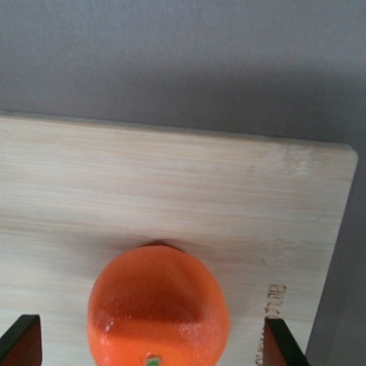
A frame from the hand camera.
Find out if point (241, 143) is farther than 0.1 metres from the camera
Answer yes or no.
yes
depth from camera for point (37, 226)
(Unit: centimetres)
I'd say 21.6 centimetres.
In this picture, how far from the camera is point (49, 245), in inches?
Roughly 8.7 inches.
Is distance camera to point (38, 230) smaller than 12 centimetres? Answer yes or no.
no
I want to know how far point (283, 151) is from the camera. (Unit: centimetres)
Point (283, 151) sits about 19.6 centimetres away.
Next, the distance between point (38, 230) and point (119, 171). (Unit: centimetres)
It comes to 6.2 centimetres.
